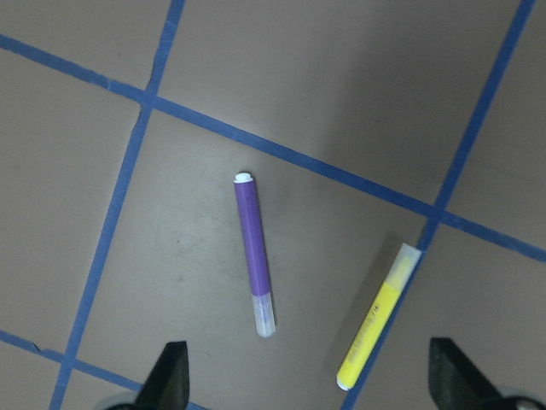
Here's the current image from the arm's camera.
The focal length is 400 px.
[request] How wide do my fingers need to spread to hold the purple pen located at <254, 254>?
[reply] 1.7 centimetres, roughly.
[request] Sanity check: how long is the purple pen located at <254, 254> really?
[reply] around 13.9 centimetres
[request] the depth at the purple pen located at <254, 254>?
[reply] Somewhere near 31.4 centimetres.
